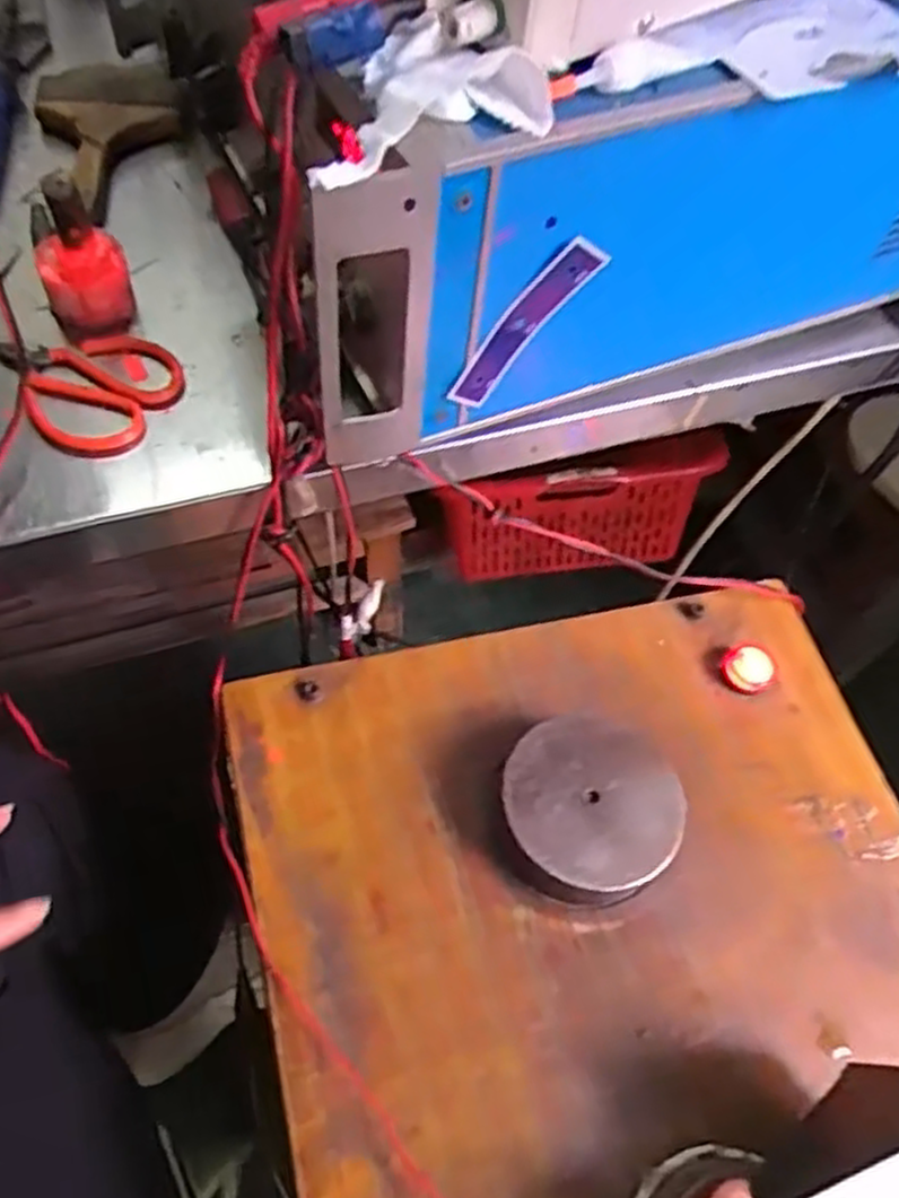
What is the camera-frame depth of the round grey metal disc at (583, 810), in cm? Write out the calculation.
Opposite edges: (594, 716), (594, 905)
Actual size parallel to the image plane: about 9.9 cm
Apparent size = 905 - 716 = 189 px
Focal length: about 840 px
Distance from the camera = focal length * actual size / apparent size = 840 * 9.9 / 189 = 44.0 cm
